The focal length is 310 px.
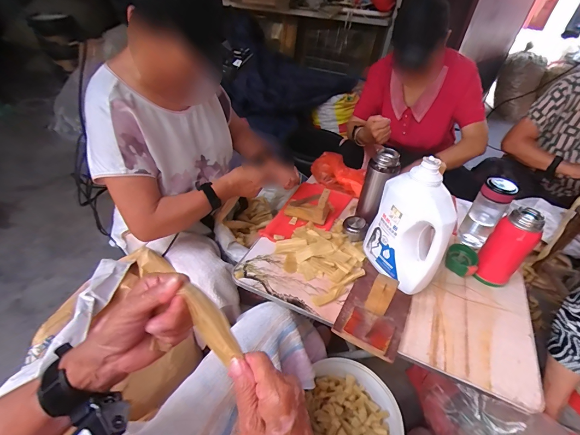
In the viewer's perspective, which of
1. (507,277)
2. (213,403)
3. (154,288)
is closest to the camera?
(154,288)

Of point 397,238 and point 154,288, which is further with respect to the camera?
point 397,238

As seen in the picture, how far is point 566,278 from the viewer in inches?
53.66

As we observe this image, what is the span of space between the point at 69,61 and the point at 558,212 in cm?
293.5

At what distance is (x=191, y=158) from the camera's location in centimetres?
76.7

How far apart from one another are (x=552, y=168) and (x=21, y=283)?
6.682ft

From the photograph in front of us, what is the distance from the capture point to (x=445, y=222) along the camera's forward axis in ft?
1.74

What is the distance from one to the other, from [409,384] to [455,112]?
3.127ft

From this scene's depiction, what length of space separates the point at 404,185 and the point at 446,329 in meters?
0.30

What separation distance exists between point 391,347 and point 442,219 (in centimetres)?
24.5

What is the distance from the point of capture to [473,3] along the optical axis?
1920 millimetres

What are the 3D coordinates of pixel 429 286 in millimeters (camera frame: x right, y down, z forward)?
(311, 153, 682)

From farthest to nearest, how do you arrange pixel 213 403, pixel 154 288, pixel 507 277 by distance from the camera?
pixel 507 277
pixel 213 403
pixel 154 288

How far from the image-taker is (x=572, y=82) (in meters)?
1.16

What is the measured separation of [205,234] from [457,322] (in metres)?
0.68

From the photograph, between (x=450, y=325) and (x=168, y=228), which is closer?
(x=450, y=325)

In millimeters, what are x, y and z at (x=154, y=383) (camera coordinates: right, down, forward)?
(-255, 314, 577)

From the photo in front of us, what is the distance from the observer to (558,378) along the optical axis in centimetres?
89.3

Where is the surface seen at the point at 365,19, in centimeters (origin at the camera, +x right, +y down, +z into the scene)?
(56.2, -146.4, 227.2)

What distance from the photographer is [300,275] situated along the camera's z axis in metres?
0.68

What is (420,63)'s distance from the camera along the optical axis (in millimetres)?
1102

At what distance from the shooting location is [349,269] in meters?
0.68

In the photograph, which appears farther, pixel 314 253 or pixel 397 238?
pixel 314 253
